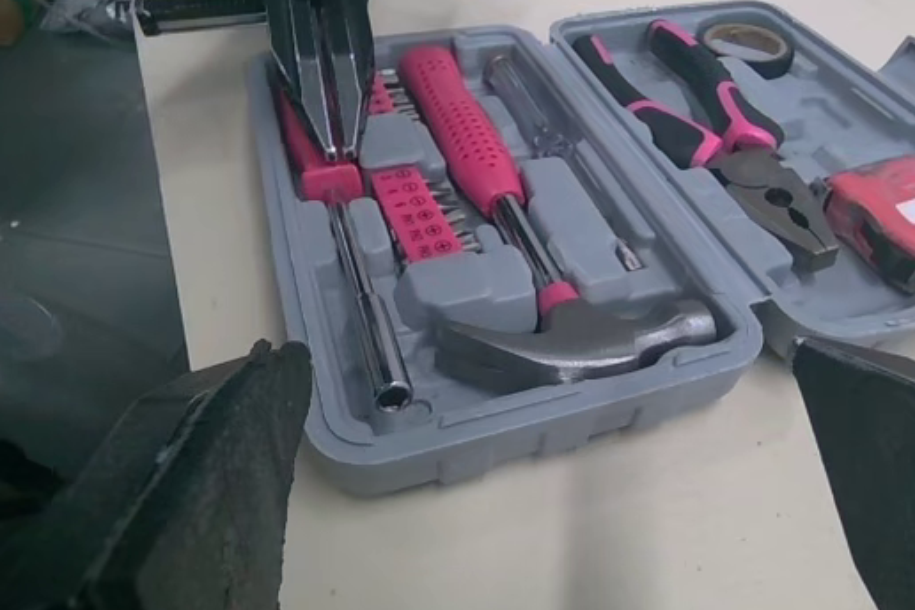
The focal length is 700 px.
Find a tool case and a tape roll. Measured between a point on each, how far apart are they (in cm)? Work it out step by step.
Tool case: pixel (848, 116), depth ≈ 28.3 cm
Tape roll: pixel (761, 46), depth ≈ 32.9 cm
Offset in the image plane ≈ 4.8 cm
Depth offset = 32.9 - 28.3 = 4.6 cm
Distance = sqrt(offset in the image plane^2 + depth offset^2) = sqrt(4.8^2 + 4.6^2) = 6.6 cm
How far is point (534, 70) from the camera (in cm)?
28.2
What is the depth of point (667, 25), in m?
0.309
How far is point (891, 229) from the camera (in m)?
0.216
